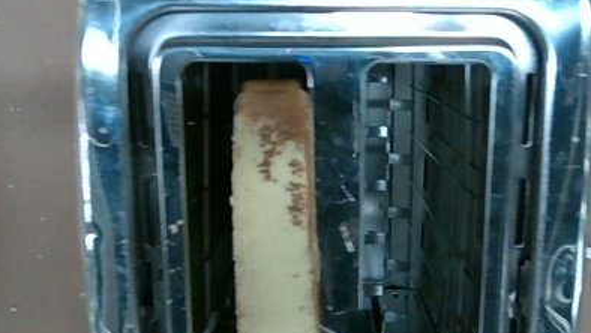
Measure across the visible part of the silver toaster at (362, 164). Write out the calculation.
Physical span ≈ 14.8 cm
Opposite edges: (81, 161), (588, 168)
Span in pixels = √((588 − 81)² + (168 − 161)²) = 507 px
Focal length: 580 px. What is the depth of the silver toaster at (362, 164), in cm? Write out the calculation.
Depth = focal length × physical span / span in pixels = 580 × 14.8 / 507 = 16.9 cm
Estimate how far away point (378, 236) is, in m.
0.29
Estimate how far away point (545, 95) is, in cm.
16.8
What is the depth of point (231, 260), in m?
0.20
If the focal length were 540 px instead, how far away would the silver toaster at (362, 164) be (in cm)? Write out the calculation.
Depth = focal length × physical span / span in pixels = 540 × 14.8 / 507 = 15.8 cm
